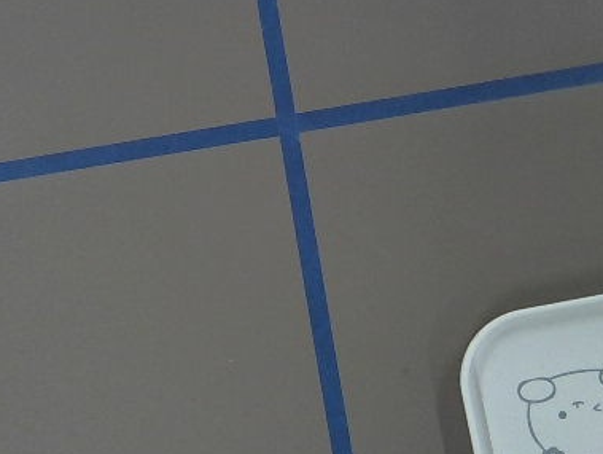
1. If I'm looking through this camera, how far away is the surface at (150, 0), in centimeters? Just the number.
37.8
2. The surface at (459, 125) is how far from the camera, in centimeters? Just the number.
37.9
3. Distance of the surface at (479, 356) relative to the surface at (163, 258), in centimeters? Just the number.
16.4
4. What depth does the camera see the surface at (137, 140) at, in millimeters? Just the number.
373
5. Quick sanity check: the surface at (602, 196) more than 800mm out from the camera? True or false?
False
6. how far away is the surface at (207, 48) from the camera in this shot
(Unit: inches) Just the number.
14.9
